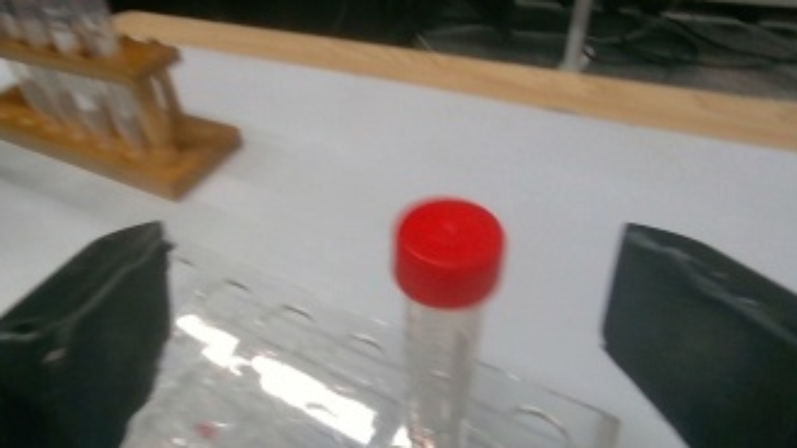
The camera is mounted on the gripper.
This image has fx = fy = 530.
**dist the wooden rack at [192, 144] to the red screw cap at [449, 240]? In cm, please.**
Approximately 27.9 centimeters.

**How wide is the red screw cap at [449, 240], so I know how far to open the claw? In cm, please.**
Approximately 1.9 centimeters.

**Farther one, the wooden rack or the red screw cap at [449, 240]?**
The wooden rack.

